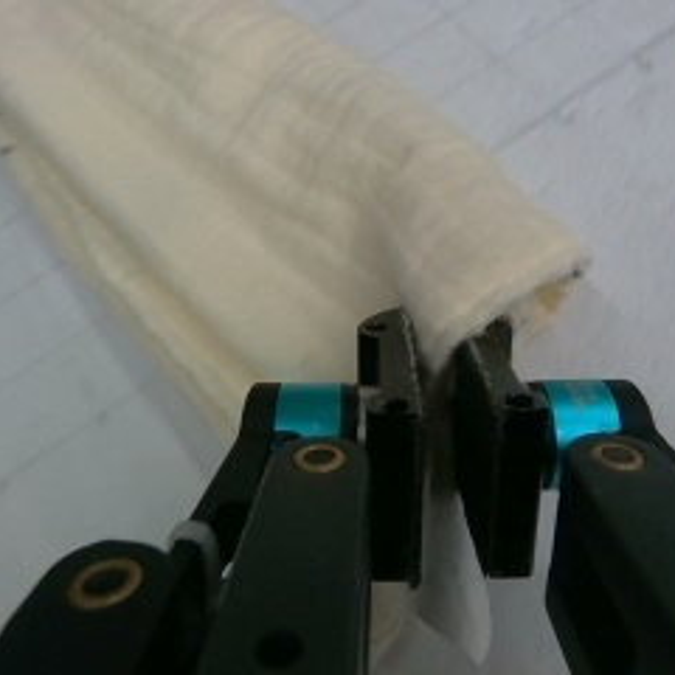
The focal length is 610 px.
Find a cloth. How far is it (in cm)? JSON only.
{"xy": [268, 201], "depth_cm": 14.3}
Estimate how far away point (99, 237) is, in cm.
13.4
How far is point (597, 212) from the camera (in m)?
0.127
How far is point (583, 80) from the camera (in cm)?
13.9
